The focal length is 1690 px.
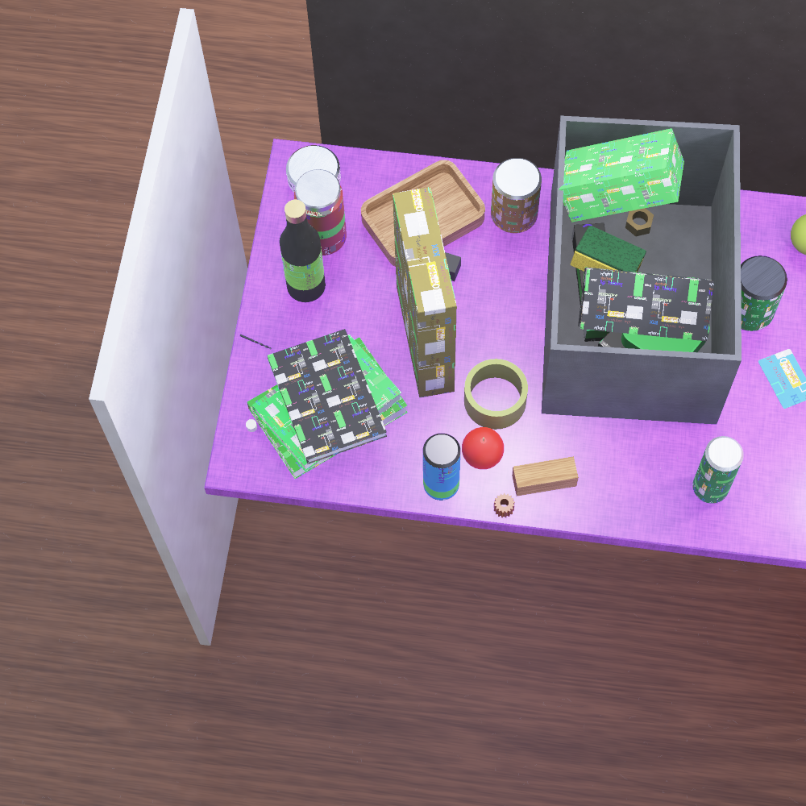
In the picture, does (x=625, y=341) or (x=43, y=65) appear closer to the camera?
(x=625, y=341)

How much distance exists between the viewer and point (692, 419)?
249.8 cm

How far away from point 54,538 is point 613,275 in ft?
4.74

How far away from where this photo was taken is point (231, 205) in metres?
2.93

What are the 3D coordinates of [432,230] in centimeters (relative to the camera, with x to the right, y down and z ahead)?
(4.0, -23.8, 232.9)

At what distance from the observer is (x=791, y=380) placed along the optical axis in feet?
8.31

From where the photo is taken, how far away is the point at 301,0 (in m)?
3.88

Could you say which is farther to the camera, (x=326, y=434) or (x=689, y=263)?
(x=689, y=263)

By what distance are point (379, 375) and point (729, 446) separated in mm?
519

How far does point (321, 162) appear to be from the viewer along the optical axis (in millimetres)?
2663

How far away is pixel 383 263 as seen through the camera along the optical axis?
262.8cm

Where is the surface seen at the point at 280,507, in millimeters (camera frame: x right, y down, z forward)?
(-245, 208, 3374)

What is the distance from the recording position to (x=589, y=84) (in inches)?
120.59

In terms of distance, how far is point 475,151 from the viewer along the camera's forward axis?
3.32 m

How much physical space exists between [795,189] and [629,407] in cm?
101.0

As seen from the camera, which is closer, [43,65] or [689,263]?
[689,263]

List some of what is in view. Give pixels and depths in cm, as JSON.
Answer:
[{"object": "box", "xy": [425, 292], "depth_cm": 229.0}]

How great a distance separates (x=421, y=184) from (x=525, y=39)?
1.472ft
